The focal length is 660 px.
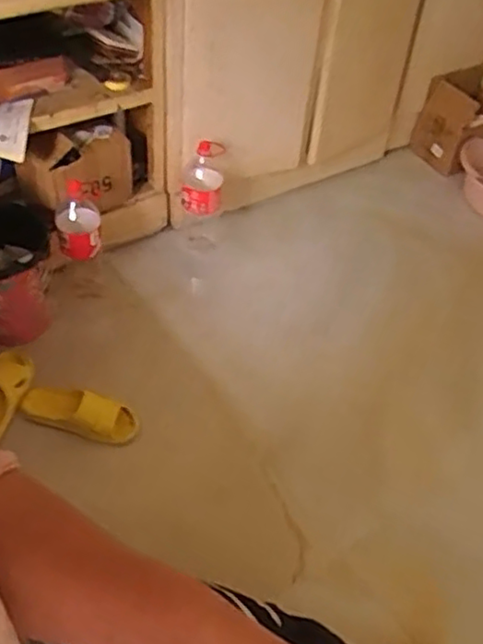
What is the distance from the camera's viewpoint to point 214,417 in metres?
1.543

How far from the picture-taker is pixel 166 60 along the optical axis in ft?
4.894

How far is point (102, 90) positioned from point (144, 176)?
0.353 meters

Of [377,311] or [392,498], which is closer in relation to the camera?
[392,498]

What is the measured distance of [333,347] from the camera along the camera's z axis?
1791mm

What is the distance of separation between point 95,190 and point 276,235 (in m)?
0.568

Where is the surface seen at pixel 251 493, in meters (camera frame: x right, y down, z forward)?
(0.019, 0.363, 1.402)

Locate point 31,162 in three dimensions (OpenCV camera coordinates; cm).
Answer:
(-47.2, -35.9, 146.5)

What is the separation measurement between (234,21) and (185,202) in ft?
1.444

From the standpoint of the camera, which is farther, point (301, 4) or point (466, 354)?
point (466, 354)

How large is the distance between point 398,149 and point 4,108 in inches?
51.02

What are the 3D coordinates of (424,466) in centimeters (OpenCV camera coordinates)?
(42.2, 33.4, 154.6)

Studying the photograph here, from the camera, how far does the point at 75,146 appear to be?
1526 millimetres

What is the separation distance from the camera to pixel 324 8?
1.551 metres

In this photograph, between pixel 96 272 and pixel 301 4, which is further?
pixel 96 272

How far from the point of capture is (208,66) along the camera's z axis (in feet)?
4.994

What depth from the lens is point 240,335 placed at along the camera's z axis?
1.738 m

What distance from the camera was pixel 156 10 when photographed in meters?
1.411

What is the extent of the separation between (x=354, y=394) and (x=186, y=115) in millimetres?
806

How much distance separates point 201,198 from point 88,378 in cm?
53.6

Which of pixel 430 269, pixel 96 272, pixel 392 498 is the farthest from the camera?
pixel 430 269

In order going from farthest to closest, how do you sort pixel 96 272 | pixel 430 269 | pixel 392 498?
pixel 430 269
pixel 96 272
pixel 392 498

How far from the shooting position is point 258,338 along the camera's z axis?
69.06 inches
